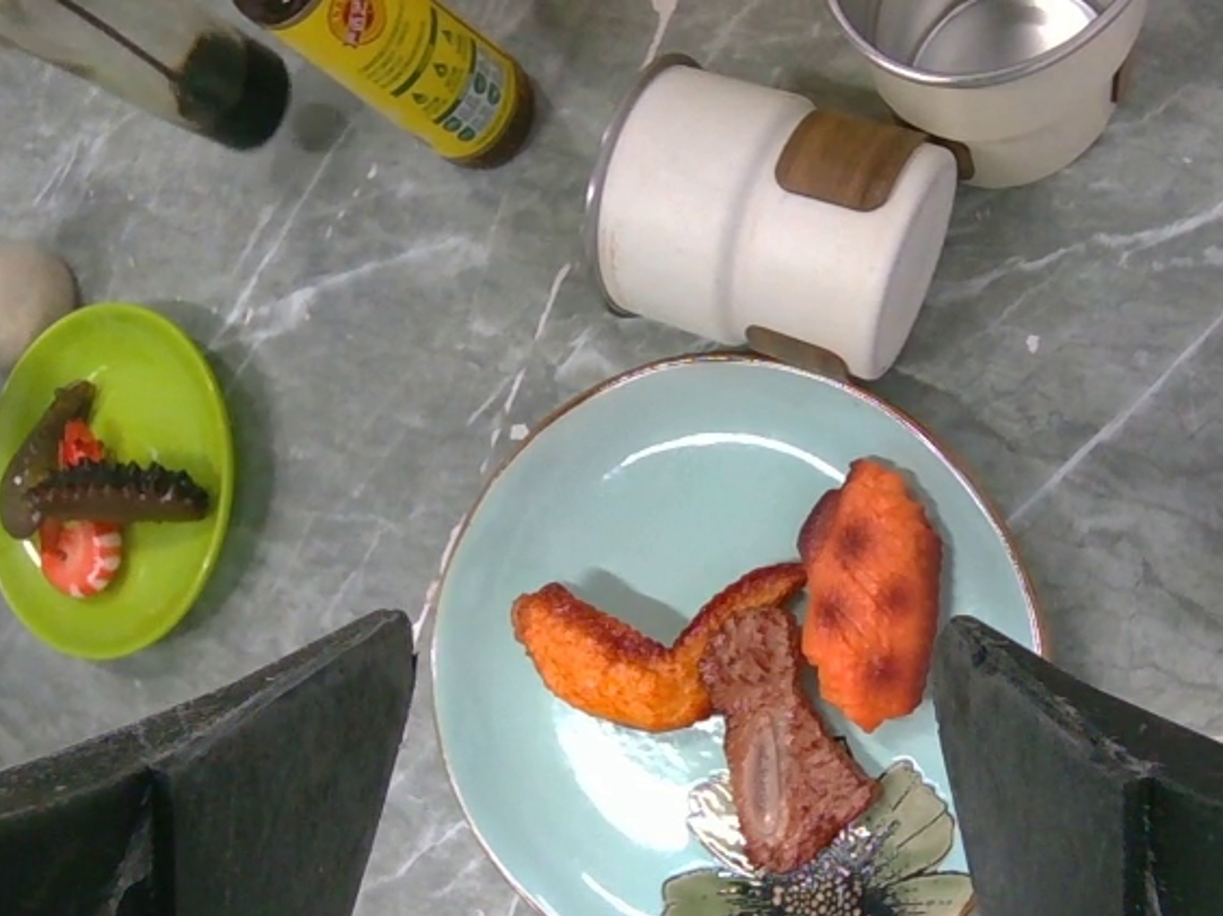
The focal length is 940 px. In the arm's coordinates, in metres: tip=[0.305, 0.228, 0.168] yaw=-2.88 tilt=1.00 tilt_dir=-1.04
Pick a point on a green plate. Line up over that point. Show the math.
Green plate: at (113, 345)
Going straight down, the gripper lands at: (859, 615)
Offset right in the picture ≈ -0.331 m
Offset up in the picture ≈ 0.112 m
Picture right, in the arm's axes = (cos(yaw), sin(yaw)) = (cos(-2.88), sin(-2.88)) = (-0.966, -0.259)
Picture up, in the arm's axes = (-sin(yaw), cos(yaw)) = (0.259, -0.966)
Move = offset right × picture right + offset up × picture up = -0.331 × (-0.966, -0.259) + 0.112 × (0.259, -0.966) = (0.349, -0.022) m
New position = tip + move = (0.305, 0.228) + (0.349, -0.022) = (0.654, 0.206) m
Distance to move = √(0.349² + (-0.022)²) = 0.350 m
Lined up already (within 0.02 m)? 0.350 ≥ 0.02, so no
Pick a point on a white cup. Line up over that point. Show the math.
White cup: at (788, 271)
Going straight down, the gripper lands at: (859, 615)
Offset right in the picture ≈ -0.008 m
Offset up in the picture ≈ 0.089 m
Picture right, in the arm's axes = (cos(yaw), sin(yaw)) = (cos(-2.88), sin(-2.88)) = (-0.966, -0.259)
Picture up, in the arm's axes = (-sin(yaw), cos(yaw)) = (0.259, -0.966)
Move = offset right × picture right + offset up × picture up = -0.008 × (-0.966, -0.259) + 0.089 × (0.259, -0.966) = (0.031, -0.084) m
New position = tip + move = (0.305, 0.228) + (0.031, -0.084) = (0.336, 0.144) m
Distance to move = √(0.031² + (-0.084)²) = 0.090 m
Lined up already (within 0.02 m)? 0.090 ≥ 0.02, so no
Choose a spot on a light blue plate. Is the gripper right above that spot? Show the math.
Light blue plate: at (654, 496)
Going straight down, the gripper lands at: (859, 615)
Offset right in the picture ≈ -0.072 m
Offset up in the picture ≈ 0.038 m
Picture right, in the arm's axes = (cos(yaw), sin(yaw)) = (cos(-2.88), sin(-2.88)) = (-0.966, -0.259)
Picture up, in the arm's axes = (-sin(yaw), cos(yaw)) = (0.259, -0.966)
Move = offset right × picture right + offset up × picture up = -0.072 × (-0.966, -0.259) + 0.038 × (0.259, -0.966) = (0.079, -0.018) m
New position = tip + move = (0.305, 0.228) + (0.079, -0.018) = (0.384, 0.210) m
Distance to move = √(0.079² + (-0.018)²) = 0.081 m
Lined up (within 0.02 m)? 0.081 ≥ 0.02, so no
